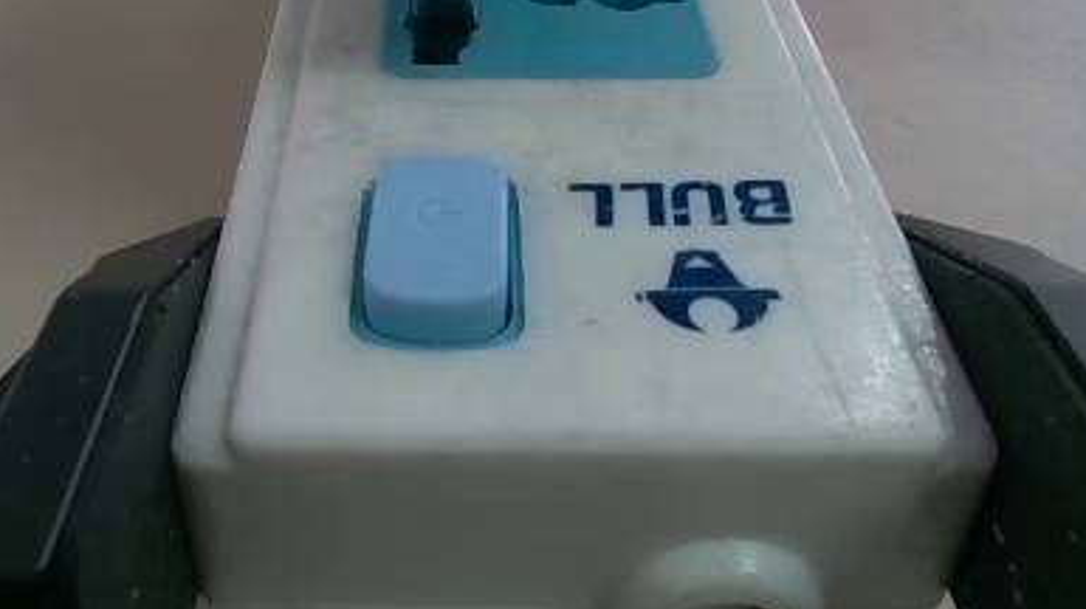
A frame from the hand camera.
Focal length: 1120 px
Quick check: width of the blue rocker switch in cm? A rough figure will do. Number only. 1
